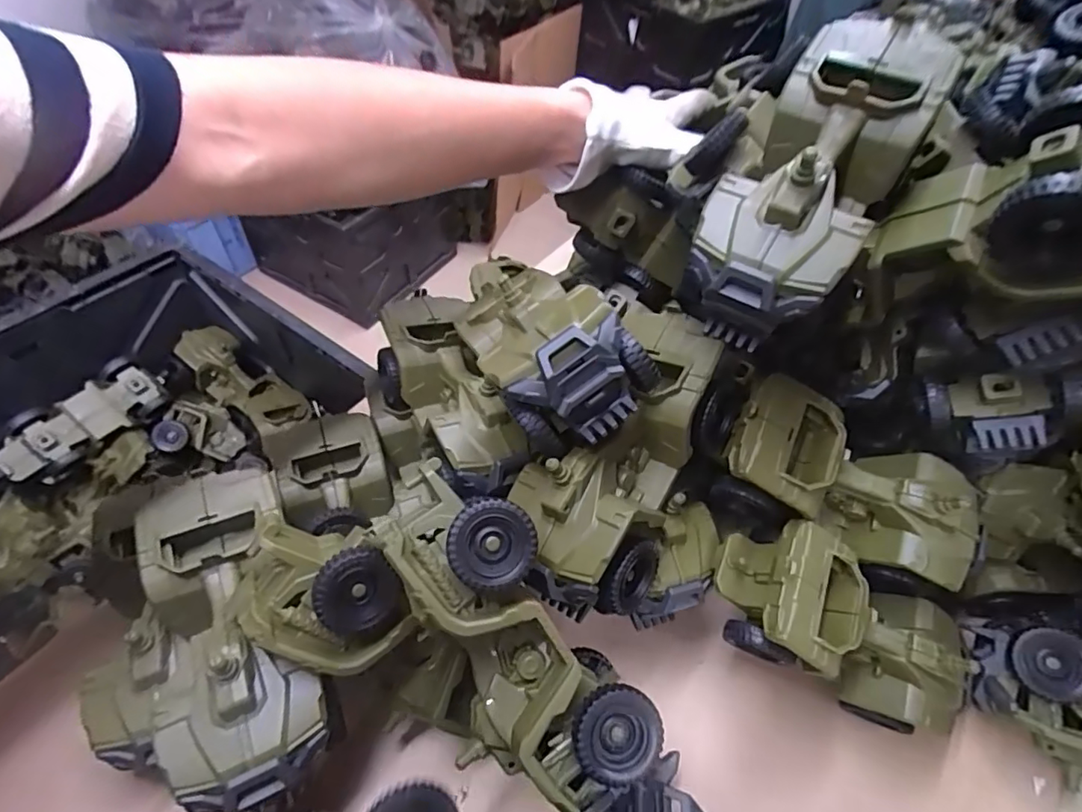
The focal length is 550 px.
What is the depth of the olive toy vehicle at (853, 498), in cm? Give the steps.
Edges: (739, 422), (976, 551)
Actual span ≈ 17.9 cm
Span in the image = √((976 - 739)² + (551 - 422)²) = 270 px
Depth = focal length · actual span / span in the image = 550 · 17.9 / 270 = 36.5 cm
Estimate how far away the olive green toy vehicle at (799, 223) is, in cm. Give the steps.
Edges: (901, 23), (713, 336)
Actual span ≈ 20.2 cm
Span in the image = √((901 - 713)² + (336 - 23)²) = 365 px
Depth = focal length · actual span / span in the image = 550 · 20.2 / 365 = 30.4 cm
